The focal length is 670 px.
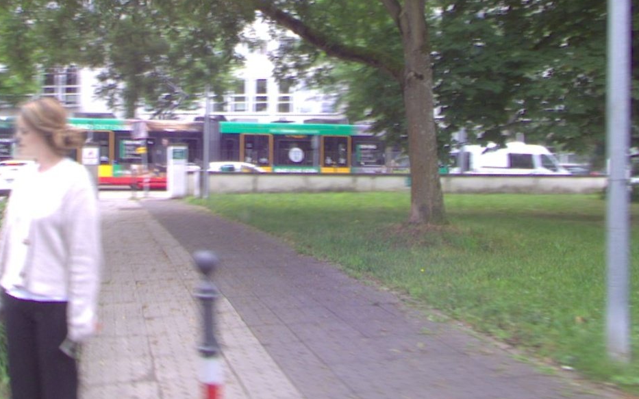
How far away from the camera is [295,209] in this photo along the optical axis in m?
17.2

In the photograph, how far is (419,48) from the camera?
1099cm

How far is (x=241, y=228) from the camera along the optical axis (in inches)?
496

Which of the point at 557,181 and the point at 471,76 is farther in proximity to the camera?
the point at 557,181

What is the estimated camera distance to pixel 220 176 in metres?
23.7

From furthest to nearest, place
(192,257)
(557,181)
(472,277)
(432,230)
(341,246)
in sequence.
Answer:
(557,181)
(432,230)
(341,246)
(192,257)
(472,277)

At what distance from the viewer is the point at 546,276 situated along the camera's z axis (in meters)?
7.69

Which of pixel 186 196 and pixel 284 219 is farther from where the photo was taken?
pixel 186 196

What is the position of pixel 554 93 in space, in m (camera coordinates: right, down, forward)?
(4.61, -2.07, 14.11)

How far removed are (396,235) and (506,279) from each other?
10.9 ft

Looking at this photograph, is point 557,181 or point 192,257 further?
point 557,181

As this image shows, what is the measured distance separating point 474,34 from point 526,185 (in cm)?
1381

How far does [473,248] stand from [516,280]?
2.64 metres

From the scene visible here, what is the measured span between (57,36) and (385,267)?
6.59 metres

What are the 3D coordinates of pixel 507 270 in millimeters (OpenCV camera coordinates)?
(2099, 763, 8117)

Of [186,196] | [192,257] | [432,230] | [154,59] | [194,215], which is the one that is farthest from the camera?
[186,196]

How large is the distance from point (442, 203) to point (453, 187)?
52.3 ft

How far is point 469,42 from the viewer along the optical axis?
14.3 metres

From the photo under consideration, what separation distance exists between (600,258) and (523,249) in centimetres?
114

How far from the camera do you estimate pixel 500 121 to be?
15.7 metres

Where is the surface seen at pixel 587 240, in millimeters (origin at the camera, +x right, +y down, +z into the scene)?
(4013, 574, 11003)

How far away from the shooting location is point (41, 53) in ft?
36.1

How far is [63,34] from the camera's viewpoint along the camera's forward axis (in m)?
10.6
